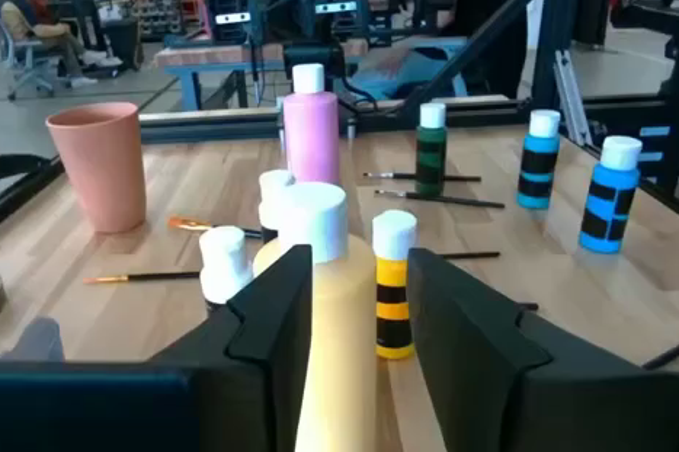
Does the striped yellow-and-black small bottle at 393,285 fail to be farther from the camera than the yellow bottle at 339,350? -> no
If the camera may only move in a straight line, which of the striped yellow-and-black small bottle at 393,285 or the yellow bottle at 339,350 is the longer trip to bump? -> the striped yellow-and-black small bottle
